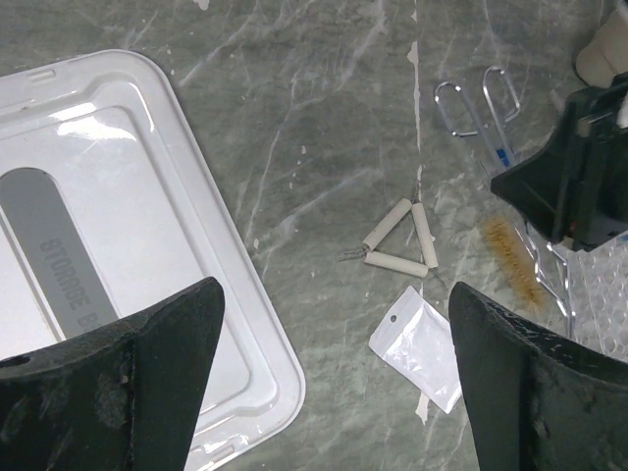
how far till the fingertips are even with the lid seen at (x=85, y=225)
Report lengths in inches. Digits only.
3.8
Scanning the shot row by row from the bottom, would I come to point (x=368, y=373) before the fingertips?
yep
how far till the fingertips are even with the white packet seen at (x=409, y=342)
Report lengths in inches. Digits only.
2.8
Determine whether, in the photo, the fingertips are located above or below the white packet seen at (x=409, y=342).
above
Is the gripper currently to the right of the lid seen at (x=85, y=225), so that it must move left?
yep
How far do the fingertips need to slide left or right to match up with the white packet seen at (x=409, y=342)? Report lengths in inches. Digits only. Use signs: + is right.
2.0
